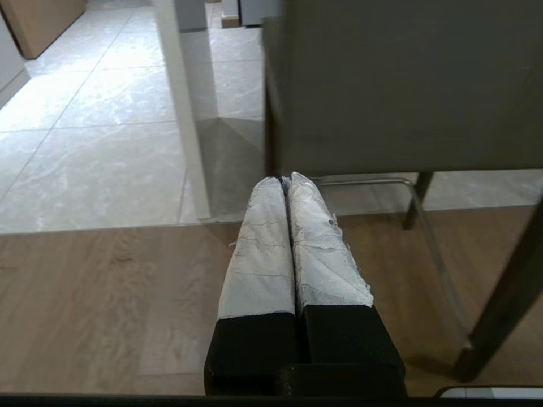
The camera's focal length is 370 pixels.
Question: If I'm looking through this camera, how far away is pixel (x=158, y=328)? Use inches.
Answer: About 32.3 inches.

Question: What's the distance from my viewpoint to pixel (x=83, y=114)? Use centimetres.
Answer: About 153.6 centimetres.

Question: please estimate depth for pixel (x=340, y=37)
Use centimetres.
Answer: About 29.5 centimetres.

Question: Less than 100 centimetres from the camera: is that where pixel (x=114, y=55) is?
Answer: No.

